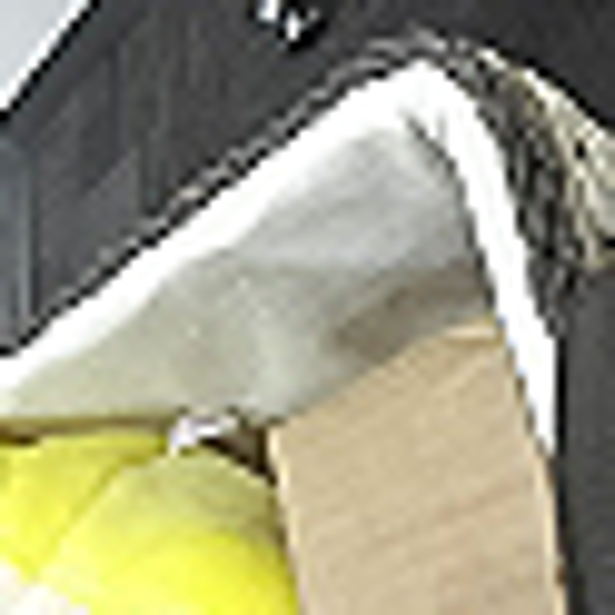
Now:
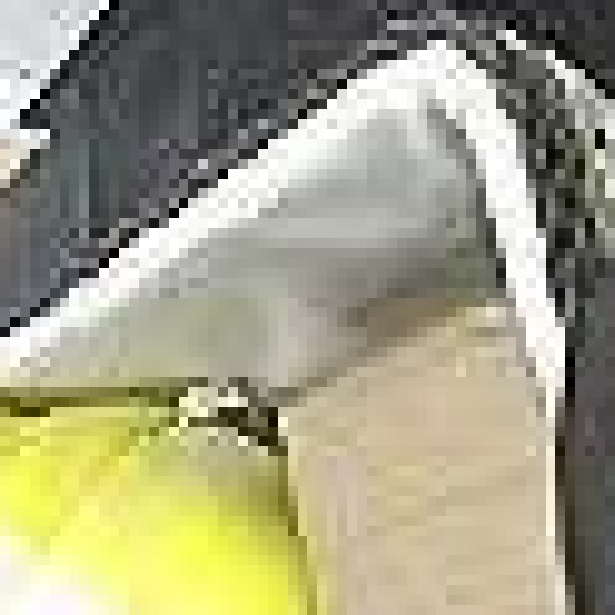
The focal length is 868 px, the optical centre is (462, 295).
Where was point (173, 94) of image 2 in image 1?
[115, 152]
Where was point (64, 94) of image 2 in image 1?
[4, 143]
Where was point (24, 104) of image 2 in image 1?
out of view
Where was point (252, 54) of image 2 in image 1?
[197, 115]
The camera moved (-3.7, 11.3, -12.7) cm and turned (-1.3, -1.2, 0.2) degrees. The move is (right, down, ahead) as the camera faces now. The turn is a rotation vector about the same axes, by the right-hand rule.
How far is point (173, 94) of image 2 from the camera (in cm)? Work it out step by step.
Match in image 1: (115, 152)
Lens distortion: small
Without the rotation = (115, 152) rotated by (1.3, 1.2, -0.2) degrees = (134, 134)
Parallax in y = 134 - 94 = 40 px
Pixels from centre = 134 - 295 = -161 px
Depth = (focal length * move down - pixels from centre * move ahead) / parallax = (868 * 11.3 - (-161) * (-12.7)) / 40 = (9808.4 - 2044.7) / 40 = 7763.7 / 40 = 194.1 cm
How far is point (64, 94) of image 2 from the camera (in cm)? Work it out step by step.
Match in image 1: (4, 143)
Lens distortion: small
Without the rotation = (4, 143) rotated by (1.3, 1.2, -0.2) degrees = (25, 126)
Parallax in x = 25 - 64 = -39 px
Pixels from centre = 25 - 462 = -437 px
Depth = (focal length * move right - pixels from centre * move ahead) / parallax = (868 * (-3.7) - (-437) * (-12.7)) / (-39) = (-3211.6 - 5549.9) / (-39) = -8761.5 / (-39) = 224.7 cm
